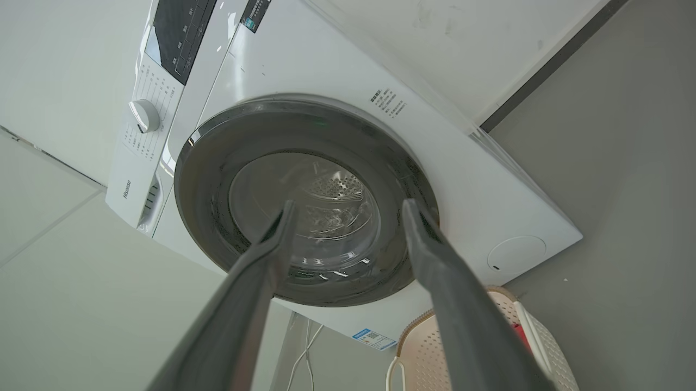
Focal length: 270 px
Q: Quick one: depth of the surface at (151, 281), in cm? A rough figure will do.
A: 109 cm
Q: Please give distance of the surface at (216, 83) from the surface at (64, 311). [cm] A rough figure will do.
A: 105 cm
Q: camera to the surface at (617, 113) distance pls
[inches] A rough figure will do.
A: 24 in
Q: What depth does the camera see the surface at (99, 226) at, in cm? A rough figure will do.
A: 113 cm
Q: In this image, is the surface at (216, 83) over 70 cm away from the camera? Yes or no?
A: No
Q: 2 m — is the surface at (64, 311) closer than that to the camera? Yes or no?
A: Yes
